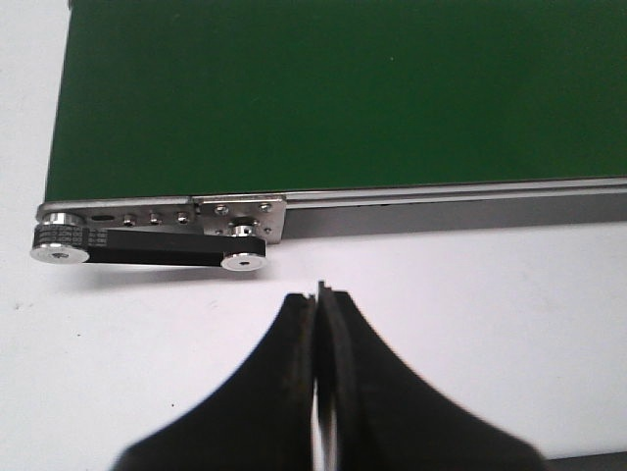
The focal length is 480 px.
The range offset of point (107, 416) beyond point (272, 400) is twenty-one centimetres.
The range offset of the white table at (490, 293) beyond point (463, 423) is twenty-seven centimetres.
The range offset of point (558, 215) beyond point (137, 238) is ten centimetres.
From point (137, 238) to the white table at (490, 293) it is twenty-three centimetres.
Measured from the camera, point (230, 204) is twenty-seven centimetres away.
Point (324, 235) sits thirty-four centimetres from the camera.
